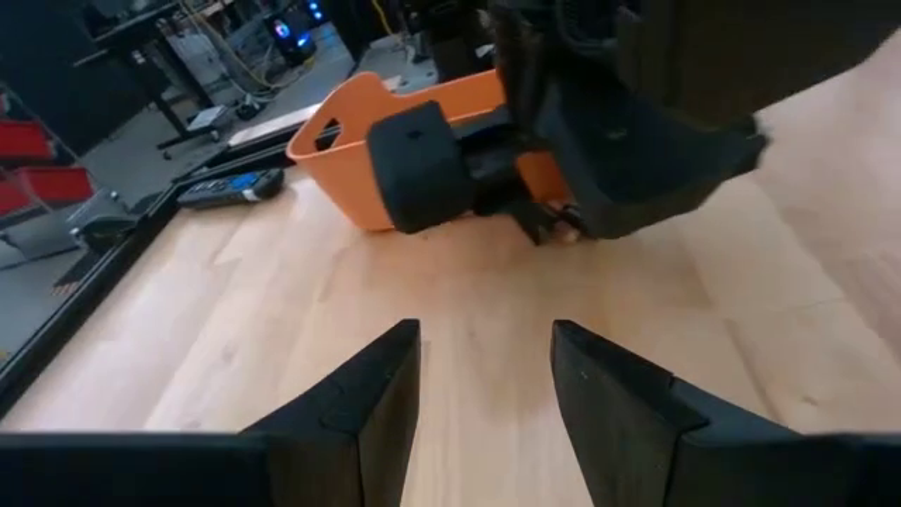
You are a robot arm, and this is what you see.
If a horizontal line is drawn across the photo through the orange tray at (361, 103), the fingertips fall below it.
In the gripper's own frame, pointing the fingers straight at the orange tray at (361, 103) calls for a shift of 91 mm left and 47 mm up.
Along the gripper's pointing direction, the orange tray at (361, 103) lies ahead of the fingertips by 312 mm.
